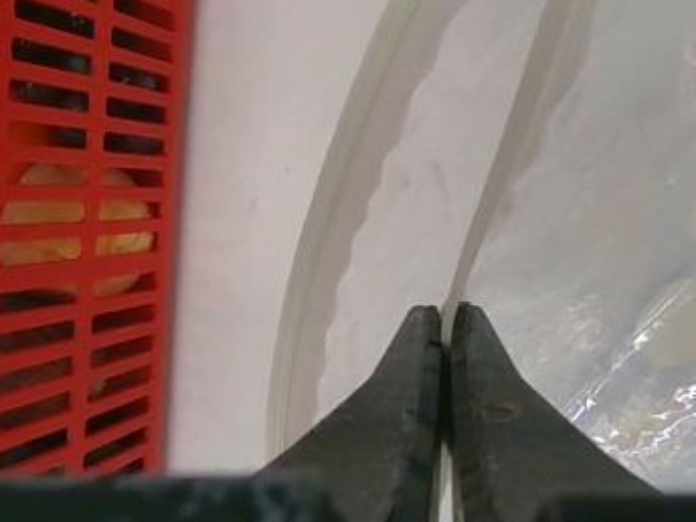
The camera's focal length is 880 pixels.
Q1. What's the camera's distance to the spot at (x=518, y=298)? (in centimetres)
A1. Approximately 33.7 cm.

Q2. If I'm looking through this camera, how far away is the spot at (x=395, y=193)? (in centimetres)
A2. The depth is 37.3 cm.

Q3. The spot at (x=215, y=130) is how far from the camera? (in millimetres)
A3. Maybe 419 mm.

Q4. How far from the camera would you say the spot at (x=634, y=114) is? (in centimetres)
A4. That's 30.8 cm.

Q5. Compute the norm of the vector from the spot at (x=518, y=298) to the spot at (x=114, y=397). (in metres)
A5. That's roughly 0.176 m.

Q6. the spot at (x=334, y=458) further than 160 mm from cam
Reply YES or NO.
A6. NO

